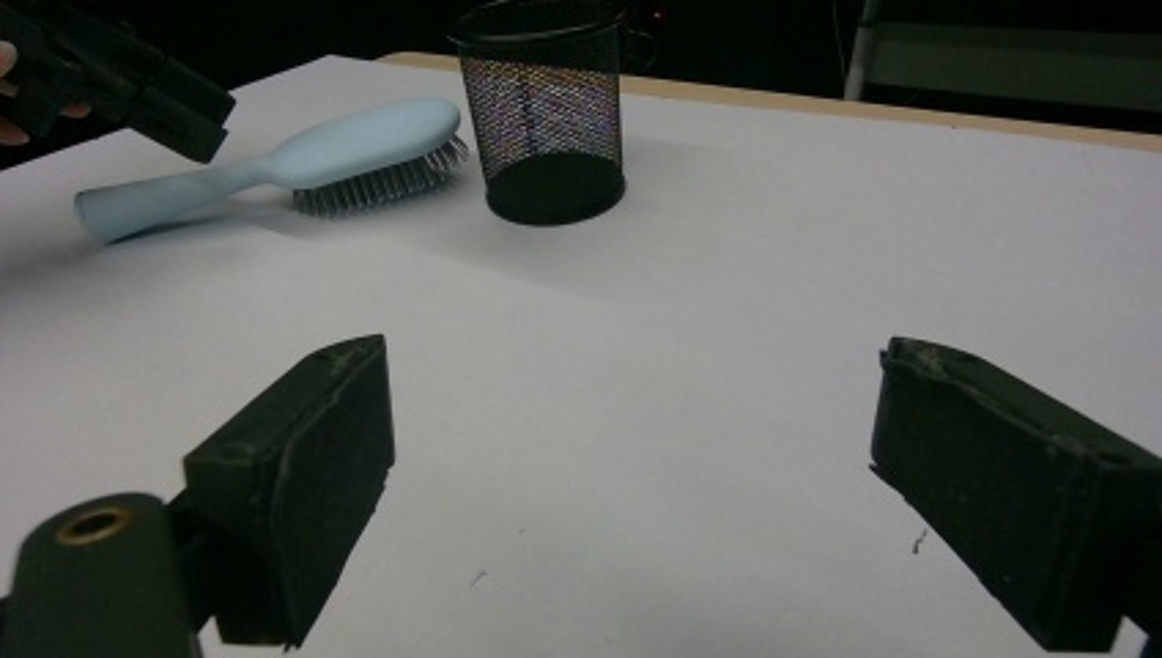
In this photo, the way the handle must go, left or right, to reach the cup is right.
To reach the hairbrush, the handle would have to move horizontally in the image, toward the right.
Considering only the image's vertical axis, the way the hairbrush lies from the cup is down.
